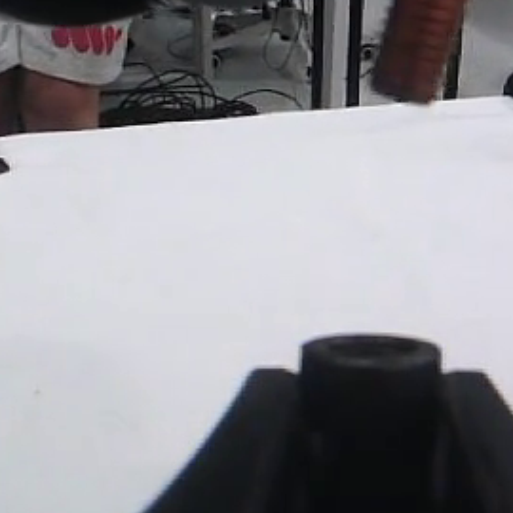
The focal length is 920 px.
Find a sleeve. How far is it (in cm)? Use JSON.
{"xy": [365, 508], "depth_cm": 10.3}
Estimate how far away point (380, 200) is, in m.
0.572
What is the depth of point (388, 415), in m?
0.103
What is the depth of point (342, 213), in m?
0.552
